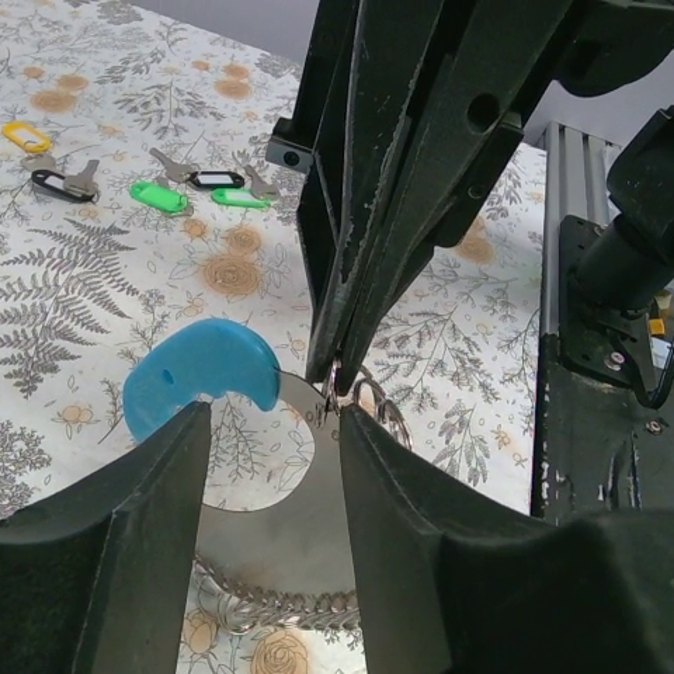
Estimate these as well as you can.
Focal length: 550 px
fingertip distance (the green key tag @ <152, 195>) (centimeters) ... 33.3
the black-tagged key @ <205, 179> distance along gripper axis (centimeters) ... 31.8
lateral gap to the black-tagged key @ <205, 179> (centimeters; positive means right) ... -6.2
